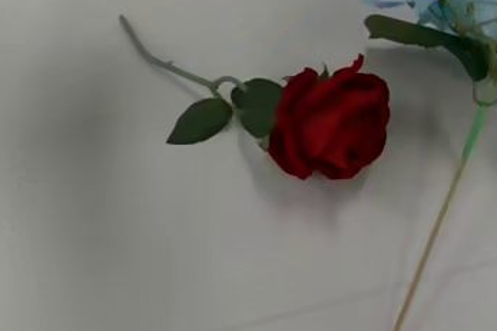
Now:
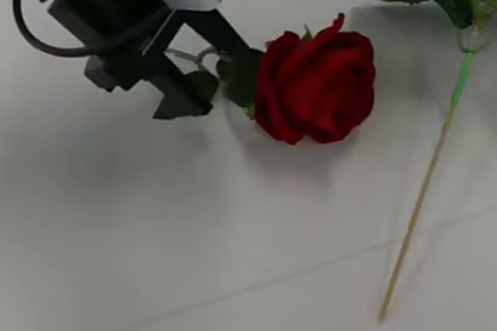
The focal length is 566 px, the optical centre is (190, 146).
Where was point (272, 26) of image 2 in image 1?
[288, 59]
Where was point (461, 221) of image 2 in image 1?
[467, 270]
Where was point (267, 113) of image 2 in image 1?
[282, 146]
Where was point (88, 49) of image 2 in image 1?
moved
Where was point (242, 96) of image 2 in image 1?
[257, 127]
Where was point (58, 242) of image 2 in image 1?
[65, 262]
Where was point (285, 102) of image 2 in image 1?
[300, 141]
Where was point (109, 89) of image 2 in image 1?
moved
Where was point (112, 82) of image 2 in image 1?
moved
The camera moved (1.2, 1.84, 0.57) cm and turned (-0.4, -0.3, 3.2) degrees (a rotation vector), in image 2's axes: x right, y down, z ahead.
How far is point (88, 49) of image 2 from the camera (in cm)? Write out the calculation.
In image 1: it moved, so can't triangulate
Depth by eye ≈ 35.7 cm
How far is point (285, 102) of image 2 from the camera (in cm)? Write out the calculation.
In image 1: (300, 141)
Lens distortion: small
Corrected for the turn = (300, 141) rotated by (0.4, 0.3, -3.2) degrees = (303, 131)
Parallax in y = 131 - 102 = 29 px
Pixels from centre = 131 - 146 = -15 px
Depth = (focal length × move down - pixels from centre × move ahead) / parallax = (566 × 1.84 - (-15) × 0.57) / 29 = (1041.44 - (-8.55)) / 29 = 1049.99 / 29 = 36.2 cm
